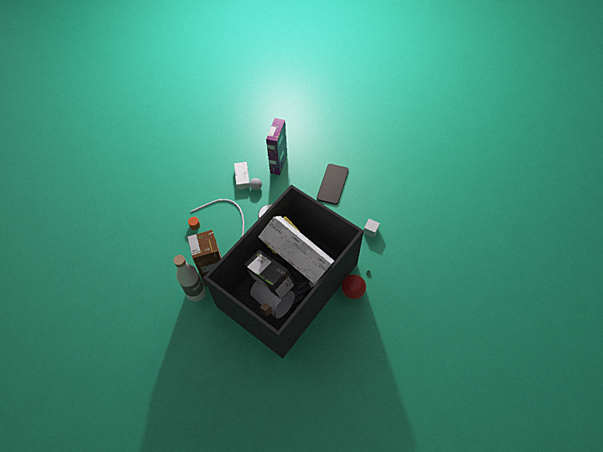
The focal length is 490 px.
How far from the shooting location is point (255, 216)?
1.672m

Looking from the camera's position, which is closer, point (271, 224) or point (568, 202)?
point (271, 224)

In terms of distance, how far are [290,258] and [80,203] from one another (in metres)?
0.843

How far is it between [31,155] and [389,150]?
1319mm

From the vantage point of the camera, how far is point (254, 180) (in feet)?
5.558

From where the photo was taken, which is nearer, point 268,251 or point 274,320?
point 274,320

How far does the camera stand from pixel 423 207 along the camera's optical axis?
1.679 meters

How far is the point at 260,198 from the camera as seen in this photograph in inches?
67.25

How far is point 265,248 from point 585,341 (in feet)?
3.233

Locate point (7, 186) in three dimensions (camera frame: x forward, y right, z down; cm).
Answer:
(175.0, -104.5, -14.2)

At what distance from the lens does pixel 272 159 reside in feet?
5.529

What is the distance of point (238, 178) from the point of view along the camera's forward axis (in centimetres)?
171.2

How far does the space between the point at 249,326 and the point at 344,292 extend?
0.302 meters

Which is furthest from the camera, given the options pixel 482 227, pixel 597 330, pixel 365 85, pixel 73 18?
pixel 73 18

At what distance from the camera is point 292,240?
1.335 m

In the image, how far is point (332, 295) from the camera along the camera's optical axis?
1.519 meters

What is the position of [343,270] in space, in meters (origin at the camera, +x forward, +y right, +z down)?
(1.452, 0.123, 0.131)
